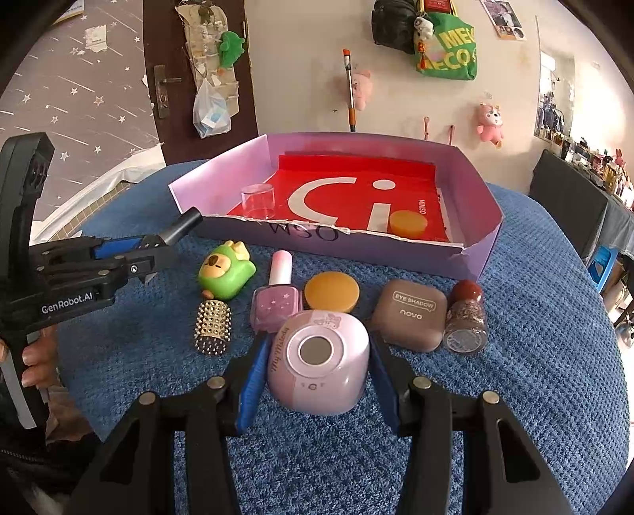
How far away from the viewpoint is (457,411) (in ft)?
0.206

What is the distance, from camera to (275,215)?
0.276 m

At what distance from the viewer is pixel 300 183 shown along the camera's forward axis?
0.340 metres

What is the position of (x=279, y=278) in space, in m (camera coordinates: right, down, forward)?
(-0.028, 0.002, 0.178)

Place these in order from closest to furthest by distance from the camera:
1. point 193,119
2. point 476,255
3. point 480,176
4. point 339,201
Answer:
point 476,255 < point 480,176 < point 339,201 < point 193,119

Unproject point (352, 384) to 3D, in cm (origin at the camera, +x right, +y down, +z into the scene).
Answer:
(1.5, 4.6, 9.3)

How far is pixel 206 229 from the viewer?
0.766 ft

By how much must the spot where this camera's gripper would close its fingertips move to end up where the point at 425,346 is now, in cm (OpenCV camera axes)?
(6.5, 0.7, 0.5)

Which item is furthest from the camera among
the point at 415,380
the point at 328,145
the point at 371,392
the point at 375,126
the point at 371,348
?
the point at 375,126

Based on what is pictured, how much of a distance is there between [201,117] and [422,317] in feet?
3.779

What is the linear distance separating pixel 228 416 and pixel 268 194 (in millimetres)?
236

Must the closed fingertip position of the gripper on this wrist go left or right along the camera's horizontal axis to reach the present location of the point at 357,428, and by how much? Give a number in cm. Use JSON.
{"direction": "right", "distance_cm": 2.0}

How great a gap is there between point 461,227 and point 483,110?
1221 millimetres

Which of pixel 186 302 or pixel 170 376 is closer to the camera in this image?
pixel 170 376

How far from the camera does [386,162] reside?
1.074ft

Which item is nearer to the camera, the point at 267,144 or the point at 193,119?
the point at 267,144

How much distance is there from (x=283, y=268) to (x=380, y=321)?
8.4 cm

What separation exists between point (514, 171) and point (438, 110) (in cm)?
58.7

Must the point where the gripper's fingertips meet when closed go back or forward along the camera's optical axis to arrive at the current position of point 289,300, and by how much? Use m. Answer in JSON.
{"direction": "forward", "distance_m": 0.029}

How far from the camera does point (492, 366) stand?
0.403 ft

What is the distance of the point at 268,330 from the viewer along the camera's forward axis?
0.148m

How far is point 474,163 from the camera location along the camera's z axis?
3.526 feet

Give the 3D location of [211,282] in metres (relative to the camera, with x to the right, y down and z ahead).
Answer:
(-0.079, 0.005, 0.168)

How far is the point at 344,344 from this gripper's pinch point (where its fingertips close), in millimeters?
30

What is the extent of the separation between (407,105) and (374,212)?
3.920 feet

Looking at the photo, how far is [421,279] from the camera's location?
0.188 metres

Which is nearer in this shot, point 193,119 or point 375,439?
point 375,439
